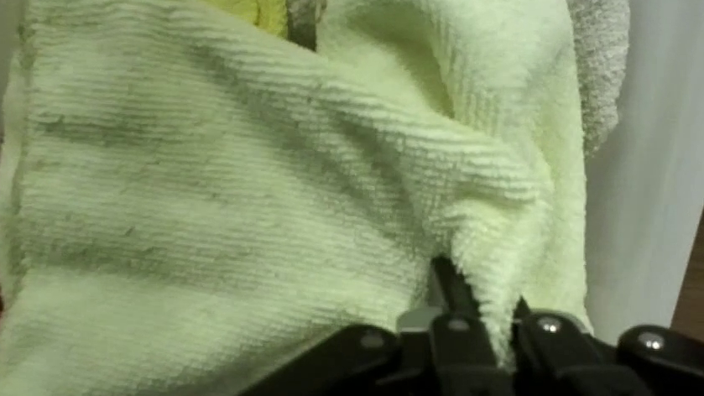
Q: How far away from the viewer does the point at x=19, y=362 sit (centimetres)? Round it.
A: 14 cm
Q: Guess how far the point at x=409, y=156 is from the lens. [centimetres] Round it.
A: 14 cm
Q: Find which of the point at x=689, y=88 and the point at x=438, y=209 lies farther from the camera.
A: The point at x=689, y=88
Q: Tell me how far into the scene the point at x=174, y=158 sits, measured from the camera. [centimetres] Round it.
A: 15 cm
